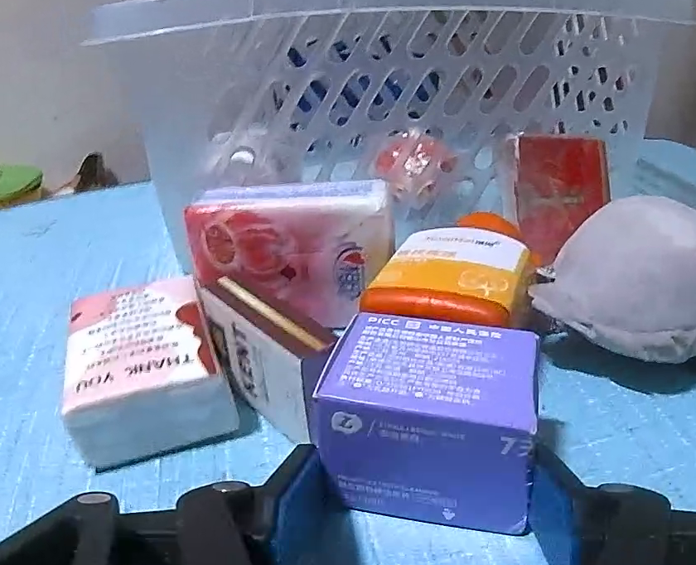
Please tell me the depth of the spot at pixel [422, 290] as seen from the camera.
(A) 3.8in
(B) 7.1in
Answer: (B)
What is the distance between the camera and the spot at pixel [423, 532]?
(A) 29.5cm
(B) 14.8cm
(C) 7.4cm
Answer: (B)
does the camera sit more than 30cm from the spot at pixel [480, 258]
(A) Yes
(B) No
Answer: (B)
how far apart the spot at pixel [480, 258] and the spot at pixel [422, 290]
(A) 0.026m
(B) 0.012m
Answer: (A)
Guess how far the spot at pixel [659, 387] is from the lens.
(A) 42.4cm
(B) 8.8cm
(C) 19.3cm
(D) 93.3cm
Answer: (C)
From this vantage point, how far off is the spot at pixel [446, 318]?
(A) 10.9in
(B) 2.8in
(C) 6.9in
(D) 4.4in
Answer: (C)
